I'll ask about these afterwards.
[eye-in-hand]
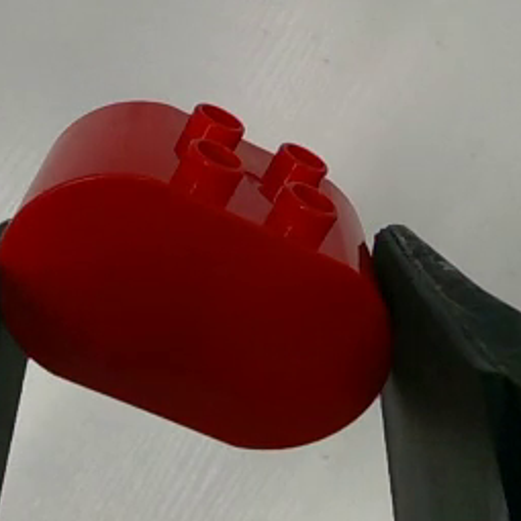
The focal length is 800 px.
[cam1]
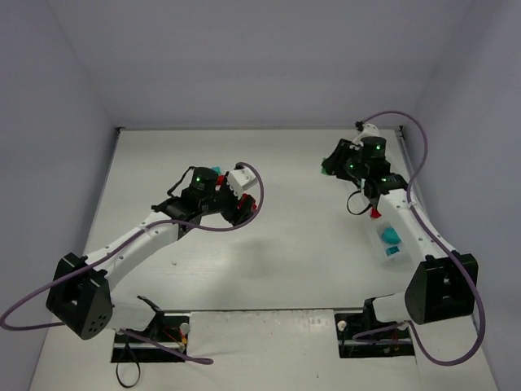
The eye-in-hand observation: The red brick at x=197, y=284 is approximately 5.9 cm in width.
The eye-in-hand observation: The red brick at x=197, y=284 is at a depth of 11.7 cm.
